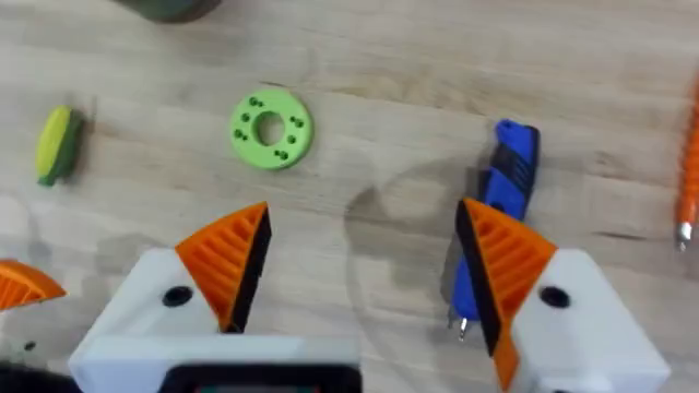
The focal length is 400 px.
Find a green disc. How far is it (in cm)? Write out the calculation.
Location: (270, 102)
Endpoints: (230, 129), (311, 129)
Span in pixels = 311 − 230 = 81 px
Physical span ≈ 8.9 cm
Depth = focal length × physical span / span in pixels = 400 × 8.9 / 81 = 44.0 cm
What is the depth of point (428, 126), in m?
0.434
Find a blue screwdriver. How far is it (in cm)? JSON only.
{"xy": [506, 191], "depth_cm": 38.8}
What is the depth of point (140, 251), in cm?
47.2
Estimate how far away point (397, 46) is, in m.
0.437
